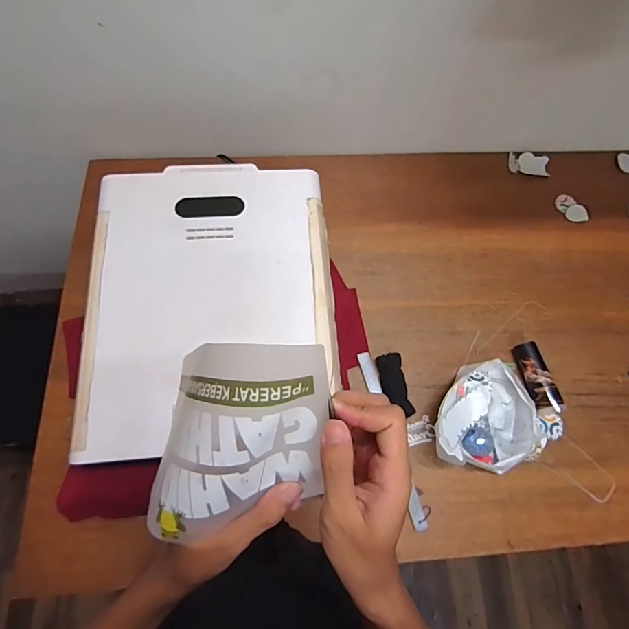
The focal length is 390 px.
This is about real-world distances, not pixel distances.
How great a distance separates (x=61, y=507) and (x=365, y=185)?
90.5cm

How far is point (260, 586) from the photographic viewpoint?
1.297 feet

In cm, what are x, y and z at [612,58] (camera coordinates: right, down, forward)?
(67.9, -58.4, 89.3)

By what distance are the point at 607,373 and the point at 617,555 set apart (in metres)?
1.036

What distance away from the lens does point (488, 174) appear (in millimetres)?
1009

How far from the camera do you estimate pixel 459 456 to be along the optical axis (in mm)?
695

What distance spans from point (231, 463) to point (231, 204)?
55.7 centimetres

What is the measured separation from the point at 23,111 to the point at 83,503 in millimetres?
1300

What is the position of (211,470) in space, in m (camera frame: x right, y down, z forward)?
(-0.070, 0.105, 0.264)

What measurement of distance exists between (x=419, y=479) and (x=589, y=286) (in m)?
0.598

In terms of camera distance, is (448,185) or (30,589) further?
(448,185)

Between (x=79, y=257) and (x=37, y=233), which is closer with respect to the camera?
(x=79, y=257)

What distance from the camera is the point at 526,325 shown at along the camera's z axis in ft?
2.833

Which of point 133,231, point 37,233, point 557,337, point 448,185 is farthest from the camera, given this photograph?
point 37,233

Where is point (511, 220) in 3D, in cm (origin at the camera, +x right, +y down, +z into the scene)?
(48.0, -22.9, 95.5)

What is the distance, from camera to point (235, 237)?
0.701 metres

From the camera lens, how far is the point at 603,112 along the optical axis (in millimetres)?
1047

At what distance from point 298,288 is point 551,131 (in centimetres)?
89.5

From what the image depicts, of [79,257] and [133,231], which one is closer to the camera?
[133,231]

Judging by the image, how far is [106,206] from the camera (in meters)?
0.705

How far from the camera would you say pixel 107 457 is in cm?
57.4

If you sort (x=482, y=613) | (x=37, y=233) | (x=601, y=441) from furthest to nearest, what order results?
(x=37, y=233) > (x=482, y=613) > (x=601, y=441)

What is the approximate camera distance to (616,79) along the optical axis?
3.142 feet
